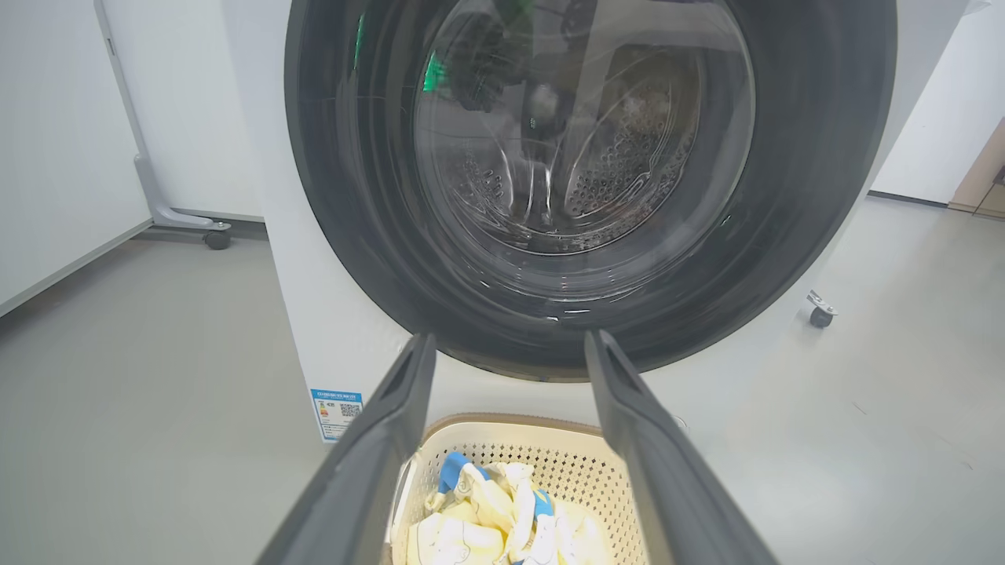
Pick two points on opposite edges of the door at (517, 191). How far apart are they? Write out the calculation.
Physical size ≈ 43.9 cm
Opposite edges: (305, 191), (860, 191)
Size in the image = 860 − 305 = 555 px
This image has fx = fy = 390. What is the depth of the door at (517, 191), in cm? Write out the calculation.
Distance = focal length × physical size ÷ size in the image = 390 × 43.9 ÷ 555 = 30.8 cm
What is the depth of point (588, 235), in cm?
40.4
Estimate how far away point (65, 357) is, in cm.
63.4
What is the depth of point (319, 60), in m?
0.264
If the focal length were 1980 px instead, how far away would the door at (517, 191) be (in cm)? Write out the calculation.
Distance = focal length × physical size ÷ size in the image = 1980 × 43.9 ÷ 555 = 156.6 cm
